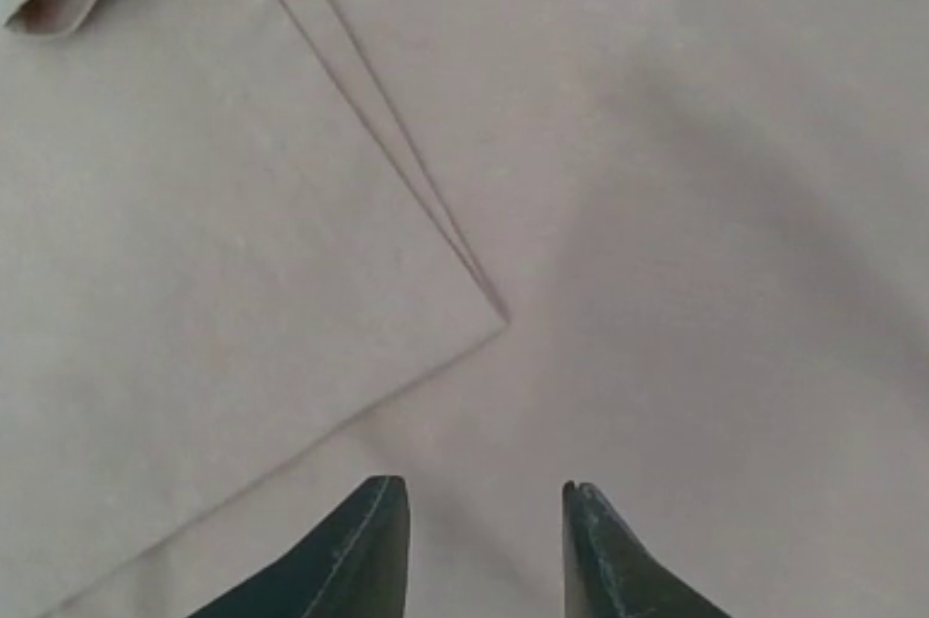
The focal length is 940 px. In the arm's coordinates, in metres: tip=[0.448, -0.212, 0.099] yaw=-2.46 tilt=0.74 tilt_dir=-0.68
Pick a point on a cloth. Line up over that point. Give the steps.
Cloth: at (838, 95)
Going straight down, the gripper lands at: (555, 408)
Gap right in the picture ≈ 0.062 m
Gap up in the picture ≈ 0.072 m
Picture right, in the arm's axes = (cos(yaw), sin(yaw)) = (cos(-2.46), sin(-2.46)) = (-0.777, -0.630)
Picture up, in the arm's axes = (-sin(yaw), cos(yaw)) = (0.630, -0.777)
Move = gap right × picture right + gap up × picture up = 0.062 × (-0.777, -0.630) + 0.072 × (0.630, -0.777) = (-0.003, -0.095) m
Target = tip + move = (0.448, -0.212) + (-0.003, -0.095) = (0.445, -0.307) m
Length of the move = √((-0.003)² + (-0.095)²) = 0.095 m
Lined up before the move (within 0.02 m)? 0.095 ≥ 0.02, so no
